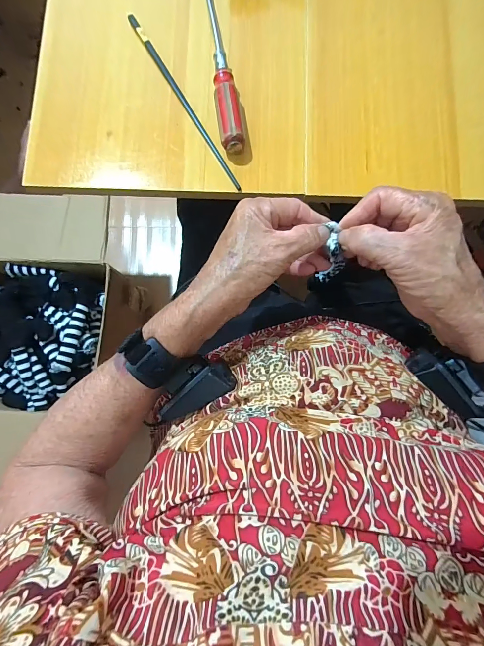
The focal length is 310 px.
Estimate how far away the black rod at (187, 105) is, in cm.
33.5
